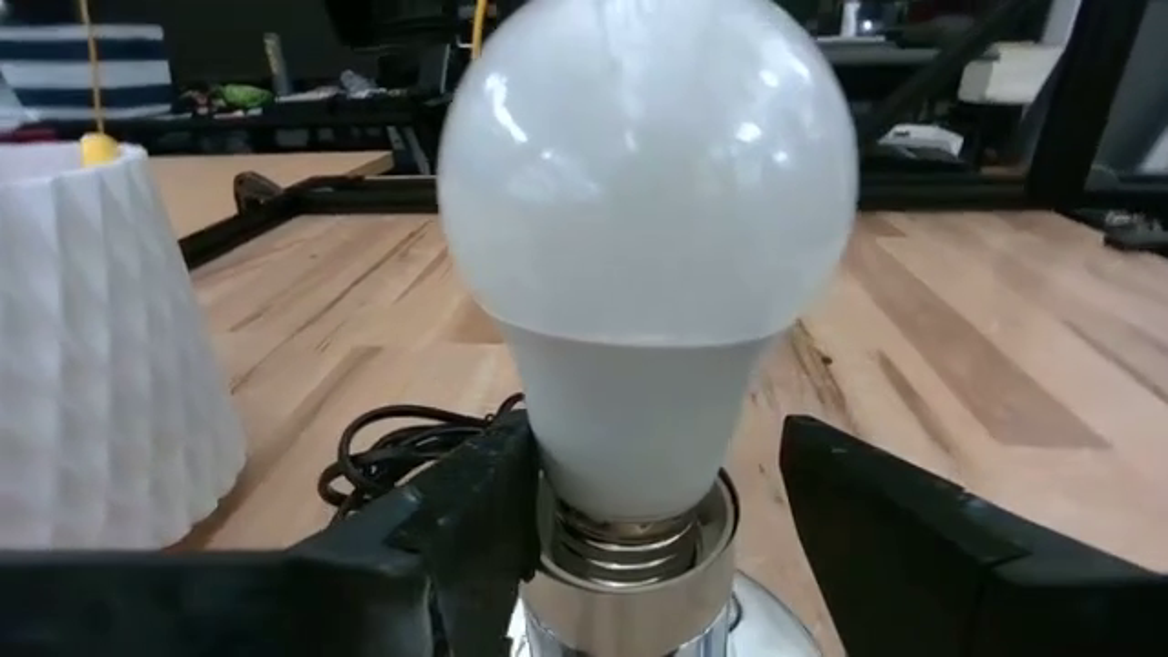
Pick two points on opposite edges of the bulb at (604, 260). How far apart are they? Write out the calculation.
True size ≈ 4.7 cm
Opposite edges: (455, 260), (836, 260)
Size in pixels = 836 − 455 = 381 px
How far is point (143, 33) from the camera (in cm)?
194.3
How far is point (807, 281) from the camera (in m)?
0.070
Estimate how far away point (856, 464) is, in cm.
8.2
